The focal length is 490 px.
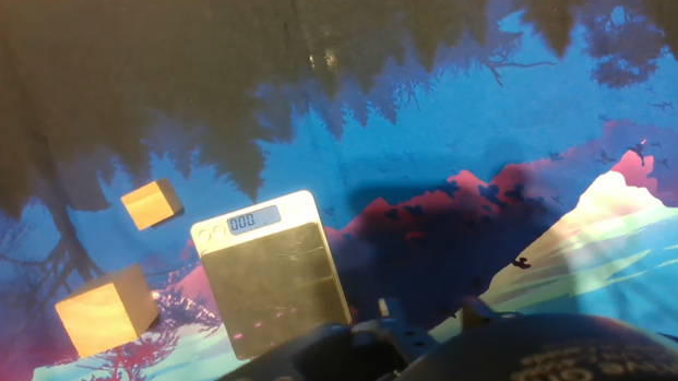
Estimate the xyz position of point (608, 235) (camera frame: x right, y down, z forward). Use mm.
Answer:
(237, 39, 432)

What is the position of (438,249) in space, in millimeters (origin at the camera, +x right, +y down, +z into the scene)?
(87, 52, 430)

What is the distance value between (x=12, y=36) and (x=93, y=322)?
23.3cm

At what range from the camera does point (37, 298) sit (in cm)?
42.7

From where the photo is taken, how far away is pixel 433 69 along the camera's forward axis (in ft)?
1.329

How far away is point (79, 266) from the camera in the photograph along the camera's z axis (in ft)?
1.389

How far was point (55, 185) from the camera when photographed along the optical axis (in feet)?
1.354

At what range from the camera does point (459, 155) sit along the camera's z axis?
0.417 m

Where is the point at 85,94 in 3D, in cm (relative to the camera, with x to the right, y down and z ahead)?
(-20.3, -7.7, 40.2)

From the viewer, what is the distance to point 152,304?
423mm

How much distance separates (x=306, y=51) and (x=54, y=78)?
202 millimetres

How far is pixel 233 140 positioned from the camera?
1.348ft

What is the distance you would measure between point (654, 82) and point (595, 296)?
191 millimetres

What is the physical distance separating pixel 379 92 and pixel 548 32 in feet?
0.479

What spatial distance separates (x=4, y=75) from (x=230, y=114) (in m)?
0.180

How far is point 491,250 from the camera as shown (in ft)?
1.415

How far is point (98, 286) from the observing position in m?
0.380

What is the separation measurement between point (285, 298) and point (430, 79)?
0.220 meters

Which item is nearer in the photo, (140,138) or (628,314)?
(140,138)

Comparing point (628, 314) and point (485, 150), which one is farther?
point (628, 314)
